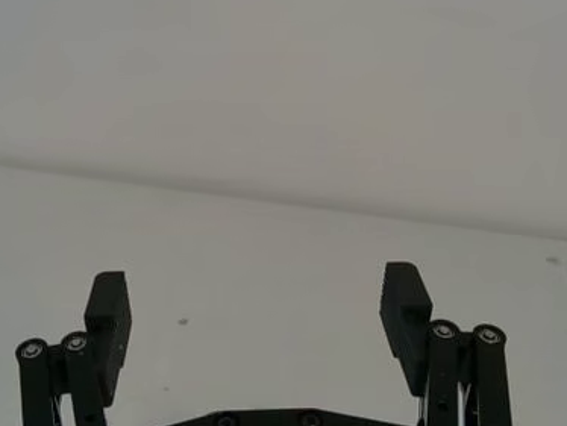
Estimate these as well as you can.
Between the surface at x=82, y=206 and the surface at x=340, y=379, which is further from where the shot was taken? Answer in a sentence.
My answer is the surface at x=82, y=206.
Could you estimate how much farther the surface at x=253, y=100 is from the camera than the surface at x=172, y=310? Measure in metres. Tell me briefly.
0.082 m behind.
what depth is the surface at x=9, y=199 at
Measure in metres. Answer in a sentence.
The camera is 0.467 m from the surface at x=9, y=199.
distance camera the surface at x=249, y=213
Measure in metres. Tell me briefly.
0.451 m, roughly.
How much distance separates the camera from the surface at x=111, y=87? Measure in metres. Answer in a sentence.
I'd estimate 0.460 m.
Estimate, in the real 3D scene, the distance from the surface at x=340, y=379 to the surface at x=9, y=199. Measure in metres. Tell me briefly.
About 0.313 m apart.
